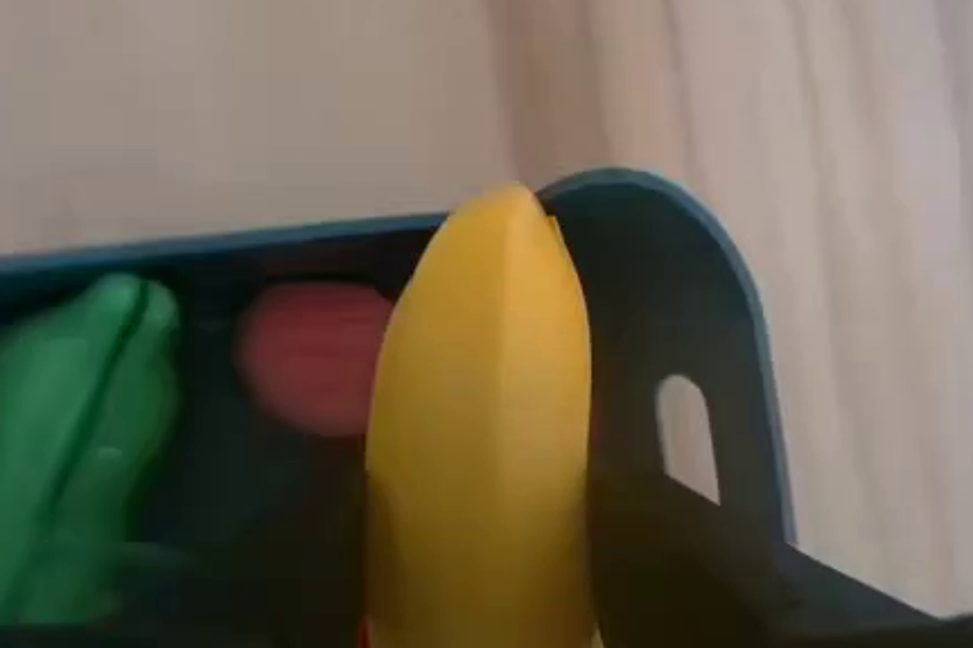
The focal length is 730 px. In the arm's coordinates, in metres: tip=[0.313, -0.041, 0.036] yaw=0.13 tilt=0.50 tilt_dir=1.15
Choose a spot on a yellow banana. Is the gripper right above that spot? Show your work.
Yellow banana: pixel (477, 470)
Where the gripper would land: (475, 462)
Gap right in the picture ≈ -0.007 m
Gap up in the picture ≈ 0.001 m
Picture right, in the arm's axes = (cos(yaw), sin(yaw)) = (cos(0.13), sin(0.13)) = (0.992, 0.130)
Picture up, in the arm's axes = (-sin(yaw), cos(yaw)) = (-0.130, 0.992)
Move = gap right * picture right + gap up * picture up = -0.007 * (0.992, 0.130) + 0.001 * (-0.130, 0.992) = (-0.007, 0.000) m
New position = tip + move = (0.313, -0.041) + (-0.007, 0.000) = (0.306, -0.041) m
Length of the move = sqrt((-0.007)^2 + 0.000^2) = 0.007 m
Lined up (within 0.02 m)? 0.007 < 0.02, so yes
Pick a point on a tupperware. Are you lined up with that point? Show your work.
Tupperware: pixel (680, 287)
Where the gripper would land: (475, 462)
Gap right in the picture ≈ 0.040 m
Gap up in the picture ≈ 0.028 m
Picture right, in the arm's axes = (cos(yaw), sin(yaw)) = (cos(0.13), sin(0.13)) = (0.992, 0.130)
Picture up, in the arm's axes = (-sin(yaw), cos(yaw)) = (-0.130, 0.992)
Move = gap right * picture right + gap up * picture up = 0.040 * (0.992, 0.130) + 0.028 * (-0.130, 0.992) = (0.036, 0.033) m
New position = tip + move = (0.313, -0.041) + (0.036, 0.033) = (0.349, -0.008) m
Length of the move = sqrt(0.036^2 + 0.033^2) = 0.049 m
Lined up (within 0.02 m)? 0.049 >= 0.02, so no
